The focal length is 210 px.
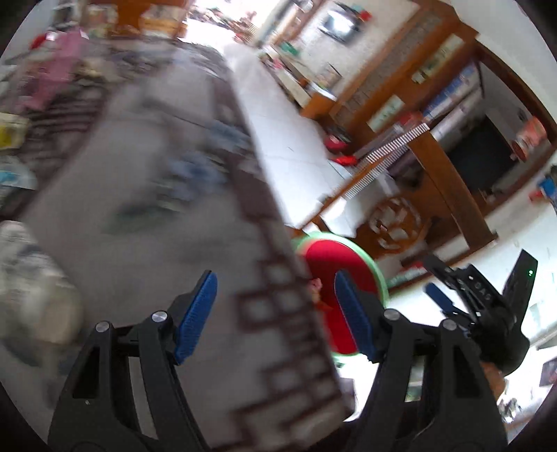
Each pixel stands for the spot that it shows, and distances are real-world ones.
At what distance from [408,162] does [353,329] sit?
10.618 ft

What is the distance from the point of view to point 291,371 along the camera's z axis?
0.158 m

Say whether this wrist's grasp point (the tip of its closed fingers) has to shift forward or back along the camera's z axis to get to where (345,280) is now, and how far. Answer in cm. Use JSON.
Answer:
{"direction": "back", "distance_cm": 3.0}

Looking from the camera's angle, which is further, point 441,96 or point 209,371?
point 441,96

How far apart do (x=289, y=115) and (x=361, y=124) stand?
0.829 m

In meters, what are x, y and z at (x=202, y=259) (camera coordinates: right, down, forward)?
(-0.066, 0.037, 0.180)

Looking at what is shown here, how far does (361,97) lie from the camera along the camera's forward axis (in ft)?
6.677

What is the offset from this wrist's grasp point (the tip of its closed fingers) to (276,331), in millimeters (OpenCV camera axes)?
(-1, 68, 45)

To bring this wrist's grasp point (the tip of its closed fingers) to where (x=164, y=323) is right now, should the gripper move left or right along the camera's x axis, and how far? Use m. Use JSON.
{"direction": "left", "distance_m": 0.043}

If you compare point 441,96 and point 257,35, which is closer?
point 441,96

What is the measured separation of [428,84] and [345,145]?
118.8cm

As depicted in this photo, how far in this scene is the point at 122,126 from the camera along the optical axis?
0.201m

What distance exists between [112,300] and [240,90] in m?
2.420

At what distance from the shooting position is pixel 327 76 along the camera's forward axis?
2415 millimetres

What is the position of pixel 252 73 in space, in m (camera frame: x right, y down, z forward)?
(-0.349, -2.042, 2.520)

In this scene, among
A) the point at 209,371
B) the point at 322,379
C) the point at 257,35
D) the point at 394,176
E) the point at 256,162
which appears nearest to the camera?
the point at 209,371

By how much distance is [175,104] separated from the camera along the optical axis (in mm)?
269

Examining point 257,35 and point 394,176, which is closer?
point 394,176

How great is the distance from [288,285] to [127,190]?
7.43 inches

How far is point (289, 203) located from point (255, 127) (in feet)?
2.676

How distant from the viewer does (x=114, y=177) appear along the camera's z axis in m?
0.169

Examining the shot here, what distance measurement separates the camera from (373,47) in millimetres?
1793

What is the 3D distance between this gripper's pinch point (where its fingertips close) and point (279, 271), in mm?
85

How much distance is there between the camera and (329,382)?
0.165 metres

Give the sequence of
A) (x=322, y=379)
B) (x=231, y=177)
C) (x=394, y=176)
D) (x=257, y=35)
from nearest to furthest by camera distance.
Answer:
1. (x=322, y=379)
2. (x=231, y=177)
3. (x=394, y=176)
4. (x=257, y=35)

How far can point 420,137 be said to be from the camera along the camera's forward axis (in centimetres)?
46.4

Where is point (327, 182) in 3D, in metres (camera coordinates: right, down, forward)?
(0.448, -0.316, 1.851)
